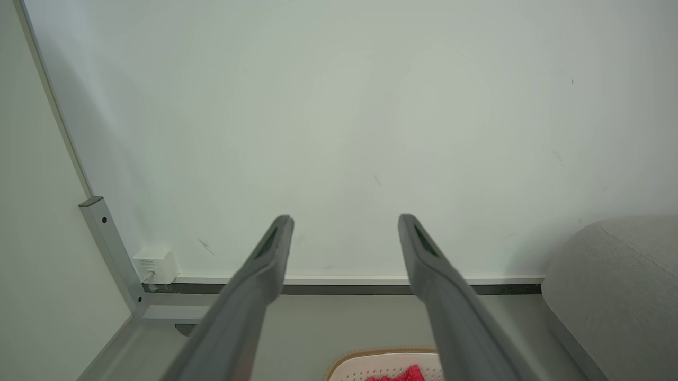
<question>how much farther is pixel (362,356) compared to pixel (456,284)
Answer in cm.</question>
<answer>39.0 cm</answer>
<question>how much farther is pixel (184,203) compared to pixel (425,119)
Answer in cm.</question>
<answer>9.5 cm</answer>
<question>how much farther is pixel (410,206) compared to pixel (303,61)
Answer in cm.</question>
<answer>13.5 cm</answer>
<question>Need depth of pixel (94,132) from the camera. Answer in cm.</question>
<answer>58.6 cm</answer>
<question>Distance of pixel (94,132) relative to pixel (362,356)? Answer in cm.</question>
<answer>77.5 cm</answer>
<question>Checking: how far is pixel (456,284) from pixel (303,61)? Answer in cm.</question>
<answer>55.5 cm</answer>
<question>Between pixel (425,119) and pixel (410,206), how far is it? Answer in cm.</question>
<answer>21.5 cm</answer>
